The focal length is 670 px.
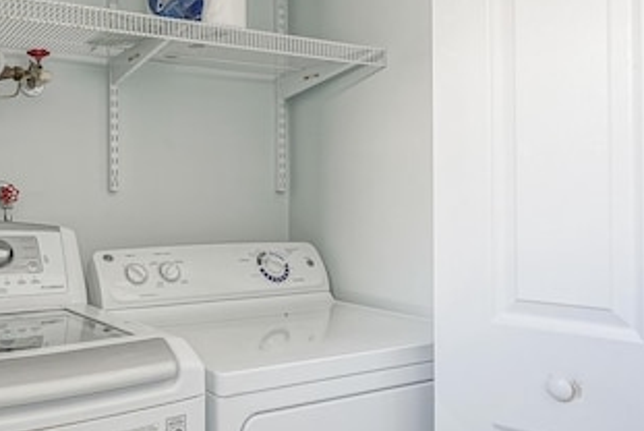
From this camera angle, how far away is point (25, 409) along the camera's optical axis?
1.09m

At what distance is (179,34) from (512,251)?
99cm

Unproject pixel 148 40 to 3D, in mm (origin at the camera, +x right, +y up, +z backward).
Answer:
(-489, 492, -1816)

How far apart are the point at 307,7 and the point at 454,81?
1.02 m

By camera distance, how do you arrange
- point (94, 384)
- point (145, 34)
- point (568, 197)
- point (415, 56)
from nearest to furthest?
point (94, 384), point (568, 197), point (145, 34), point (415, 56)

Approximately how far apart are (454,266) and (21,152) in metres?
1.24

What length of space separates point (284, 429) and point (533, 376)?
509 mm

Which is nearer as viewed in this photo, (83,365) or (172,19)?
(83,365)

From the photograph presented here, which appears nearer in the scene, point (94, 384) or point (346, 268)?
point (94, 384)

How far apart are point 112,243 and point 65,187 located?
24 centimetres

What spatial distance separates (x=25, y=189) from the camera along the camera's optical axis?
6.14 ft

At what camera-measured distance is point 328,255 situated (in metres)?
2.33

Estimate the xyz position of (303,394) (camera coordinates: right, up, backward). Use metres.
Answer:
(-0.05, -0.38, -1.46)

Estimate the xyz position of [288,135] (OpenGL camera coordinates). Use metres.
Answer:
(-0.13, 0.30, -2.49)

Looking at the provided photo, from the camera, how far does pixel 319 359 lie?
150 centimetres

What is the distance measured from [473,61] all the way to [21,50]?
123 cm

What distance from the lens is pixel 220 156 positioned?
2.32 metres

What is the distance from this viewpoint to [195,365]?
1.33 metres

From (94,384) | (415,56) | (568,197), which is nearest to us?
(94,384)

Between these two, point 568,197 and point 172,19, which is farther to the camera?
point 172,19

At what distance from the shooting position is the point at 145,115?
2119 mm

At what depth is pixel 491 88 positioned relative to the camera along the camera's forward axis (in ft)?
4.88

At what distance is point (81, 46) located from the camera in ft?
6.22
